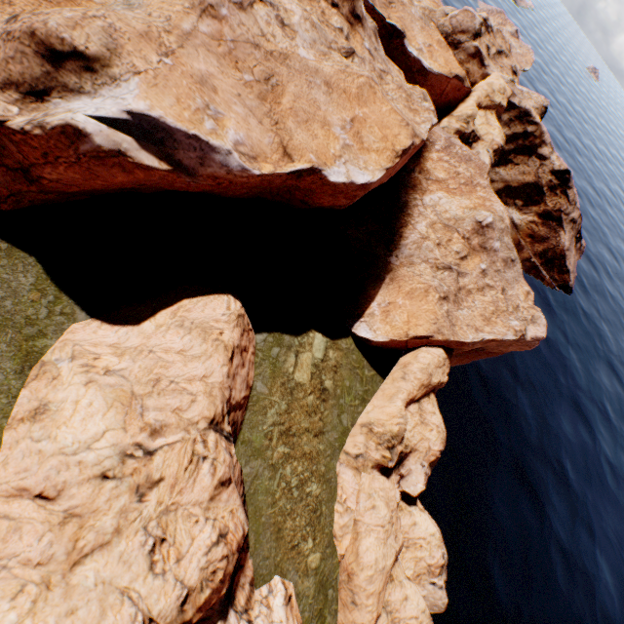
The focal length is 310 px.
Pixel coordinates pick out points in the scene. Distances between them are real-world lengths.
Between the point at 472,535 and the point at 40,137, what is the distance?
4025cm

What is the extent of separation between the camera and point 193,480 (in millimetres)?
12750

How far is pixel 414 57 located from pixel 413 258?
27712 mm

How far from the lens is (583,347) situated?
179ft

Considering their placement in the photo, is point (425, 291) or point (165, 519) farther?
point (425, 291)

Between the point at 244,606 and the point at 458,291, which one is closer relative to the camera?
the point at 244,606

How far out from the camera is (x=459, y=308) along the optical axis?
3050cm

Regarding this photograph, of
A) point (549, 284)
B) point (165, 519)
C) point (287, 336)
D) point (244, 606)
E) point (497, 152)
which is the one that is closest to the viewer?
point (165, 519)

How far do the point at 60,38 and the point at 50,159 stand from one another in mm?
4732

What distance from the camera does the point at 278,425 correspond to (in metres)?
19.9

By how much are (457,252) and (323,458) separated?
25087 mm

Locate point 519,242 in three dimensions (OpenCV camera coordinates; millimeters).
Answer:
(37333, -12561, 56219)

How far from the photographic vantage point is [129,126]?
12422mm

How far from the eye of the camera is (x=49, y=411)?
11797 millimetres

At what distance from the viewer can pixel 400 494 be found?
24.8 metres

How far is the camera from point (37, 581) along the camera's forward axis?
32.1 ft

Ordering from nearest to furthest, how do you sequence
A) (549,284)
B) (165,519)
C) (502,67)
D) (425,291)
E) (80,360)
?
(165,519) → (80,360) → (425,291) → (549,284) → (502,67)

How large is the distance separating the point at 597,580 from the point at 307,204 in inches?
2036

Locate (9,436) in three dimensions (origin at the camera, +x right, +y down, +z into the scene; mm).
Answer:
(-11234, 4613, 11578)

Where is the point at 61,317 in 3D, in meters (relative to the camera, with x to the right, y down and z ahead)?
(-11.07, 0.24, 13.81)

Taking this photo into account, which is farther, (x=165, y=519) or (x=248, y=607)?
(x=248, y=607)

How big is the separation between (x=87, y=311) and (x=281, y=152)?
42.3 ft

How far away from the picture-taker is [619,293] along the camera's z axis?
2963 inches
